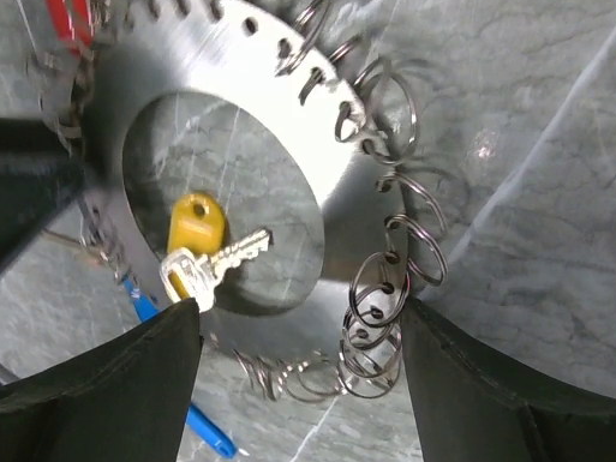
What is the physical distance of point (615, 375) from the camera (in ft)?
0.394

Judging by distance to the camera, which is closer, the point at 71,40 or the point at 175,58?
the point at 175,58

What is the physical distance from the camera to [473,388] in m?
0.079

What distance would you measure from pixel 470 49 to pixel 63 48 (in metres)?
0.153

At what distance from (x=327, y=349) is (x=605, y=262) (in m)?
0.100

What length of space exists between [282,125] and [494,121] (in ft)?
0.196

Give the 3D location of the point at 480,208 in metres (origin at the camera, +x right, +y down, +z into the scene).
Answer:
(0.044, -0.006, 0.120)

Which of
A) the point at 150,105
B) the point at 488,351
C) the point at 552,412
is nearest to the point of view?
the point at 552,412

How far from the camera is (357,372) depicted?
0.175 metres

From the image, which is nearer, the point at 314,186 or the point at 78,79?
the point at 314,186

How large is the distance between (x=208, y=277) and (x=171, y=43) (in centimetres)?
8.3

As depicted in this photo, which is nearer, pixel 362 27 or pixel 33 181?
pixel 362 27

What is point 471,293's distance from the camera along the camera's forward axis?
134 millimetres

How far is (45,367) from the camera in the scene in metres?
0.418

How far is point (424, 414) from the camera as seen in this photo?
0.374 feet

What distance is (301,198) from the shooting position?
0.153 meters

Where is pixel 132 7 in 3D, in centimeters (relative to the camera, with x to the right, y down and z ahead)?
(-5.3, -6.8, 14.6)

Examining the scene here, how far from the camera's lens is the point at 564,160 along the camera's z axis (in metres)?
0.104

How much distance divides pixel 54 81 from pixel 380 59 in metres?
0.141

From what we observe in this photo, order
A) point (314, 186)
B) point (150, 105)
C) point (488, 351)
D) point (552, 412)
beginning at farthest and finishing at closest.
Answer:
point (150, 105), point (314, 186), point (488, 351), point (552, 412)

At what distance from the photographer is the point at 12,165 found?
165 millimetres

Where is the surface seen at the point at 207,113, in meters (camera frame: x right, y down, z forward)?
(-0.034, -0.039, 0.160)

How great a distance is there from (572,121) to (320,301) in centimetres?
9.9
